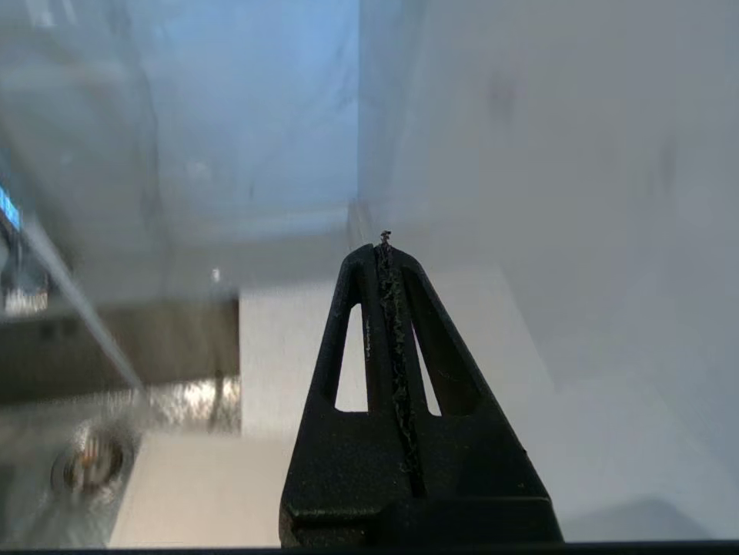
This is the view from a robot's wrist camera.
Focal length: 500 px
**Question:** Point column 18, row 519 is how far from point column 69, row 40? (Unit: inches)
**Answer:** 24.1

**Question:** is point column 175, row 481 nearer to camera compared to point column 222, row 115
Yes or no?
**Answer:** yes

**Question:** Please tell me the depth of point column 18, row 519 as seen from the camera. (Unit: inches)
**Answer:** 24.8

